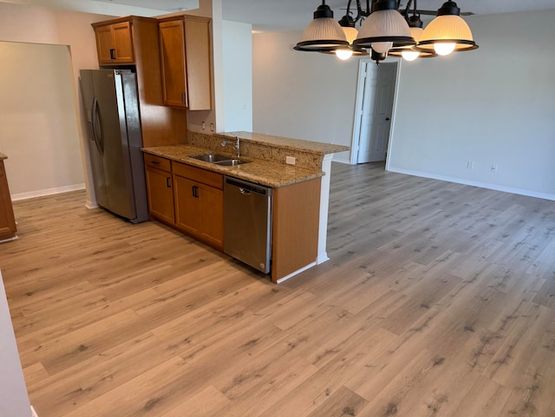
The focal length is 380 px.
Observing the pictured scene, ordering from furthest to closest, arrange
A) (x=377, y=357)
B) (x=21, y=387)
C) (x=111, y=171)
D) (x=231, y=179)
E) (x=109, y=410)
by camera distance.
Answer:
(x=111, y=171)
(x=231, y=179)
(x=377, y=357)
(x=109, y=410)
(x=21, y=387)

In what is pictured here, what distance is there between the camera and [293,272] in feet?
10.8

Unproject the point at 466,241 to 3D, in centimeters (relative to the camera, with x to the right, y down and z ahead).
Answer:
(207, 36, 414)

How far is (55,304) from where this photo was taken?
9.16ft

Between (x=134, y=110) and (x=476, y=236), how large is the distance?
4033mm

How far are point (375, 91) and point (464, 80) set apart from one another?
1987 millimetres

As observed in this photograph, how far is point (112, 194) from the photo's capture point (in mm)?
4500

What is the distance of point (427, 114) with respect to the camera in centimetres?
667

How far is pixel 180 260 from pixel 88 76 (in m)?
2.37

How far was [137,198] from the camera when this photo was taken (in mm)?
4332

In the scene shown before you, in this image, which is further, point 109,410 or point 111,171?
point 111,171

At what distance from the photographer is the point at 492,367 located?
2.26 meters

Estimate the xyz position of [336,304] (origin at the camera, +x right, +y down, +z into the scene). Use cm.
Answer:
(45, 73, 288)

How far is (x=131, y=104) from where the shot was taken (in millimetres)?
4023

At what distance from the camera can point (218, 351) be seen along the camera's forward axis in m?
2.34

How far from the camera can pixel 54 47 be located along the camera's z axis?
5121 millimetres

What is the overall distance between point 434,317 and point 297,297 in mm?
1022

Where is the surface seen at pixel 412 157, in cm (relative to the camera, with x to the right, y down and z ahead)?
(253, -95, 708)

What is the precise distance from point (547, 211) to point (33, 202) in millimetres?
7025

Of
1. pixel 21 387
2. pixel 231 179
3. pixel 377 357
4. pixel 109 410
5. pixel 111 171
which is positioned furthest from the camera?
pixel 111 171

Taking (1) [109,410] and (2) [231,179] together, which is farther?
(2) [231,179]

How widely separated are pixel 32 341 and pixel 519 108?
659cm
